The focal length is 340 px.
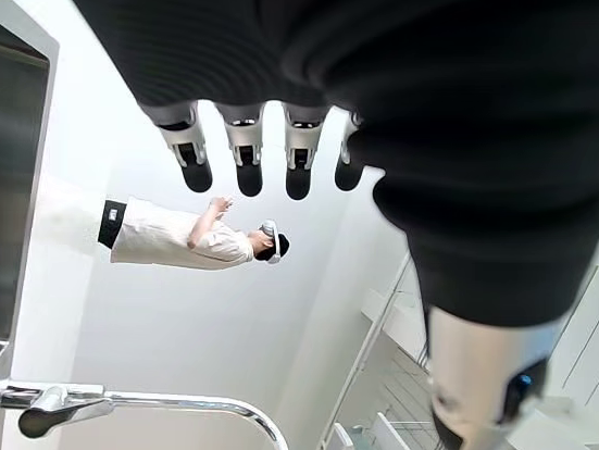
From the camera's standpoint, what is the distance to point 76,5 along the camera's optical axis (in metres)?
0.070

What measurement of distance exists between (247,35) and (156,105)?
0.042 m

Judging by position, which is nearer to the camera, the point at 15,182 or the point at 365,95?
the point at 365,95

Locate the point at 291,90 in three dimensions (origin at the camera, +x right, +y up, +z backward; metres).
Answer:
(-0.002, 0.035, -0.091)

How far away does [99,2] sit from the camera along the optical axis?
6.7 centimetres

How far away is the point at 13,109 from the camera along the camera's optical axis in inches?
14.44

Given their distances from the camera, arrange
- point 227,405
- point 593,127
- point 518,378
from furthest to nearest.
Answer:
point 227,405 → point 518,378 → point 593,127

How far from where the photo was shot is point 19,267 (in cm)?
40.3

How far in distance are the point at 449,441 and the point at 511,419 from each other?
0.076 feet

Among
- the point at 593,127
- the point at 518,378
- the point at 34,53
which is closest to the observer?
the point at 593,127

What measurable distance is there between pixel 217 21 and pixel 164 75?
27mm

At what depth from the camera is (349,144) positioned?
0.234 feet

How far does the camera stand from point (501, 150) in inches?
1.98

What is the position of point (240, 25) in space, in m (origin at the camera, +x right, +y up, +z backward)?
(-0.011, 0.038, -0.068)

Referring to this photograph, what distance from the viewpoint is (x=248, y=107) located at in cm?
10.4

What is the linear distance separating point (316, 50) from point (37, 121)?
440mm

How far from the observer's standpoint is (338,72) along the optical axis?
0.062 metres

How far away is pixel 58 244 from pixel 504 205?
721 mm

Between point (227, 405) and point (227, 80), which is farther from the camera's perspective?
point (227, 405)

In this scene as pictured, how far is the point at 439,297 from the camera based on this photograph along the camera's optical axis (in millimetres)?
70

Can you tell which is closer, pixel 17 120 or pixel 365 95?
pixel 365 95

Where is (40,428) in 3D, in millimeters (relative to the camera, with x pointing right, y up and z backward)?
(-299, -236, -373)
